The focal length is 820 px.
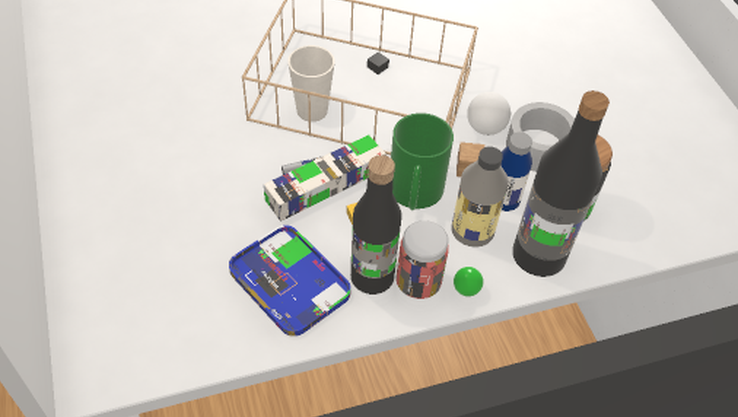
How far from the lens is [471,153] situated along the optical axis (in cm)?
121.2

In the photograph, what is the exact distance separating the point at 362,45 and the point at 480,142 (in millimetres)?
279

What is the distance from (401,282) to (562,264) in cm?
22.4

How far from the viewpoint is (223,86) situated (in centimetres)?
132.8

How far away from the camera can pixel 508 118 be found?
1.253m

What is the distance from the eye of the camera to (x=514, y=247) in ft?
3.744

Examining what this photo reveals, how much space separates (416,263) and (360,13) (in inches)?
23.37

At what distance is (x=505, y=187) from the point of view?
3.525 ft

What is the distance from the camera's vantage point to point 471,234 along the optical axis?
113.2 cm

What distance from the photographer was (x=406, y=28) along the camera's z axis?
143.4 centimetres

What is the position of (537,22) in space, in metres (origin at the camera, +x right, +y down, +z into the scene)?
(0.298, -0.329, 1.458)

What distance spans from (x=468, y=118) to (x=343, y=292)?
13.95 inches

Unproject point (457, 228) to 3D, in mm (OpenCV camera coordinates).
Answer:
(123, 27, 1145)

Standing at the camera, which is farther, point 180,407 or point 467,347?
point 467,347

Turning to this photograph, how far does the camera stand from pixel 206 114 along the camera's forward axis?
128.9 cm

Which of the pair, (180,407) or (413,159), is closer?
(413,159)
